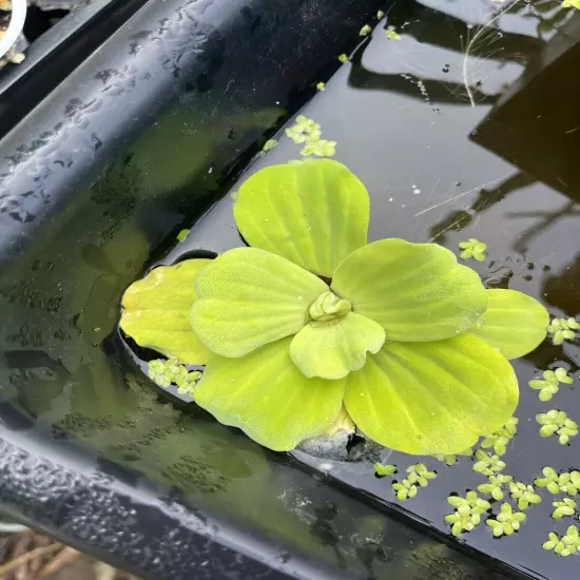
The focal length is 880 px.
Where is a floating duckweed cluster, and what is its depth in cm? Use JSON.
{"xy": [173, 375], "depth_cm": 21.5}
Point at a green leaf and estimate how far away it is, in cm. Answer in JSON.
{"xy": [431, 395], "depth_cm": 19.7}
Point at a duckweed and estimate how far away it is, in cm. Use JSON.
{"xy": [551, 383], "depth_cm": 21.8}
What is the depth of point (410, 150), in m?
0.24
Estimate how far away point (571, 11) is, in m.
0.26
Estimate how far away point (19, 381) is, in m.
0.18
